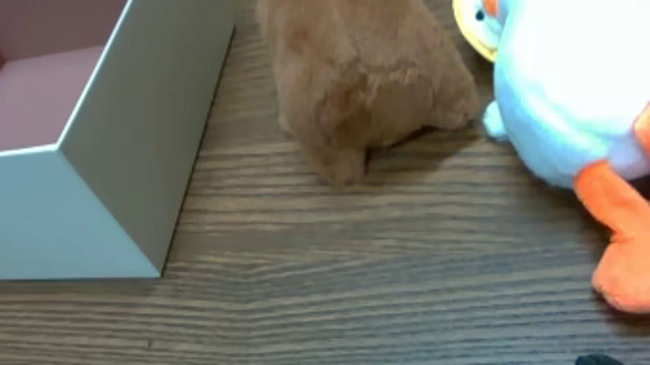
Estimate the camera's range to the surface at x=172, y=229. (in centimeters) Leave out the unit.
29.4
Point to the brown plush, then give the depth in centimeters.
x=360, y=52, 24.4 centimeters
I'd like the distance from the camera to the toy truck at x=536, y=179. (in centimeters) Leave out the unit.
not in frame
